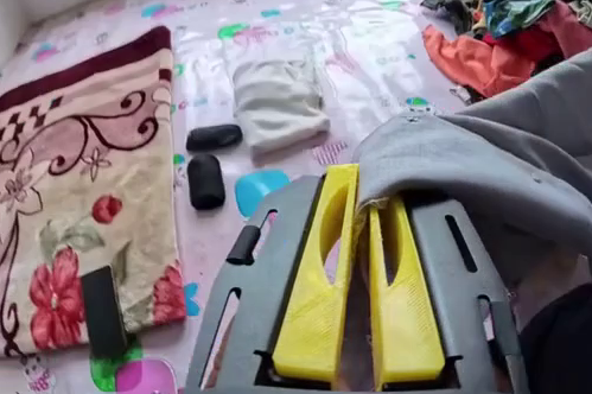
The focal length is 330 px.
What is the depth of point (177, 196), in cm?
78.4
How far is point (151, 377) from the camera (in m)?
0.525
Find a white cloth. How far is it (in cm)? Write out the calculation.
Pixel: (279, 102)
Edge pixels: (235, 112), (319, 89)
Apparent size = √((319 − 235)² + (112 − 89)²) = 87 px
Real size ≈ 25.3 cm
Depth = focal length × real size ÷ apparent size = 330 × 25.3 ÷ 87 = 96.0 cm
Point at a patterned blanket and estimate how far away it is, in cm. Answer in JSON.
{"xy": [69, 173], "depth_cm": 78.2}
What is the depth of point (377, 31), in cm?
124.6
